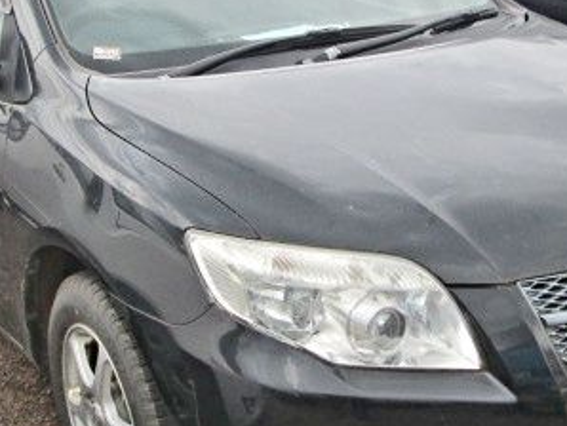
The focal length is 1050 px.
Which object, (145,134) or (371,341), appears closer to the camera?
(371,341)

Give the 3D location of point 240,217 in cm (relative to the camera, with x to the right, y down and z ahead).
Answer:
(-8, 1, 206)

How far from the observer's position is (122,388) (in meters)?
2.28

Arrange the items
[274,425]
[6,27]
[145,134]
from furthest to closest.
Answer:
1. [6,27]
2. [145,134]
3. [274,425]

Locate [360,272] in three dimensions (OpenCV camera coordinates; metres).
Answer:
(0.14, 0.11, 1.97)

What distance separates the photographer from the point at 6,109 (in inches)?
107

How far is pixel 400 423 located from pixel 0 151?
1355 mm

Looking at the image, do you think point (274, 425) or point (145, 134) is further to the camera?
point (145, 134)

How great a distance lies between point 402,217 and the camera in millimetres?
2036

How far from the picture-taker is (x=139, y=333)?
2171 mm

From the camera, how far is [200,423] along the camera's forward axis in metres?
2.04

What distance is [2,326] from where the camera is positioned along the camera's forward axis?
296 centimetres

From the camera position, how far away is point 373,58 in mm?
2766

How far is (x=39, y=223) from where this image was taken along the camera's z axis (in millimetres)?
2520

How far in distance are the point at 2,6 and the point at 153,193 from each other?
0.98m

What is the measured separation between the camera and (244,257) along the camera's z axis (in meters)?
2.01

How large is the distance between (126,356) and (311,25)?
3.82ft

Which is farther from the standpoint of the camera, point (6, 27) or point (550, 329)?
point (6, 27)

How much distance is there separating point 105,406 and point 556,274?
1.08 metres

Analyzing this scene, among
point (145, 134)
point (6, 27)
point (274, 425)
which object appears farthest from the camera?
point (6, 27)

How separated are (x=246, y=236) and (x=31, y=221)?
0.76m

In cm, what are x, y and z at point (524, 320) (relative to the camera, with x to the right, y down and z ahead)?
(45, 20, 194)

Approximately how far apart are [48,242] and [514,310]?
1132 mm
